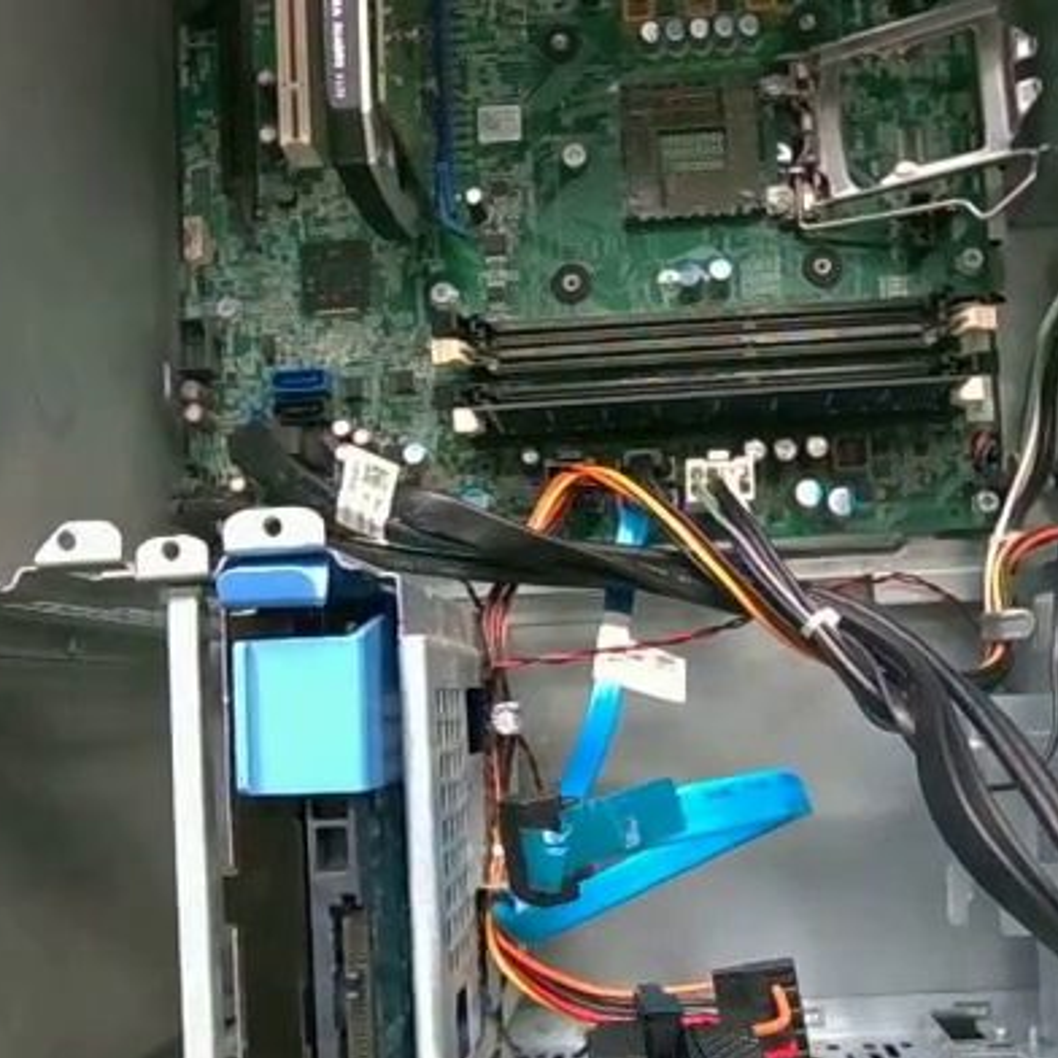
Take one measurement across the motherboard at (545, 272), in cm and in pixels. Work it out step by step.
Physical size ~ 24.5 cm
Endpoints: (184, 272), (997, 272)
Apparent size = 997 - 184 = 813 px
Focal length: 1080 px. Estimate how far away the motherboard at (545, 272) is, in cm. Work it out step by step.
Depth = focal length * physical size / apparent size = 1080 * 24.5 / 813 = 32.5 cm
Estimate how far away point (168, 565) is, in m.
0.179
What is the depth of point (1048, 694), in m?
0.264
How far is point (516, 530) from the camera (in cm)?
25.0
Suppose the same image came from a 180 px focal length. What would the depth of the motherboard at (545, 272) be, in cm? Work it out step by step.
Depth = focal length * physical size / apparent size = 180 * 24.5 / 813 = 5.4 cm
